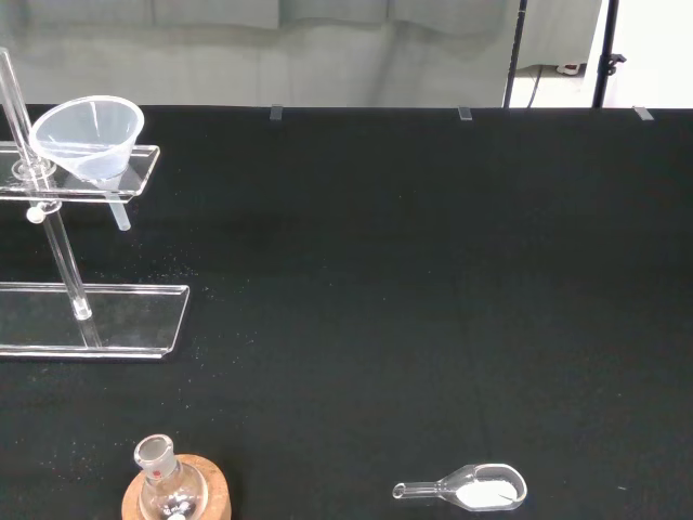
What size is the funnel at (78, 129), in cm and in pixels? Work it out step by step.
Actual size ≈ 8.4 cm
Edge pixels: (43, 115), (132, 151)
Apparent size = √((132 - 43)² + (151 - 115)²) = 96 px
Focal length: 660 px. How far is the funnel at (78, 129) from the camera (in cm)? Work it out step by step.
Depth = focal length × actual size / apparent size = 660 × 8.4 / 96 = 57.8 cm
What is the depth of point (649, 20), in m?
1.537
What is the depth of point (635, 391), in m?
0.633
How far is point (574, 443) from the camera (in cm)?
58.7
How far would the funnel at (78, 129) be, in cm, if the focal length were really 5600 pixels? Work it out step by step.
Depth = focal length × actual size / apparent size = 5600 × 8.4 / 96 = 490.0 cm
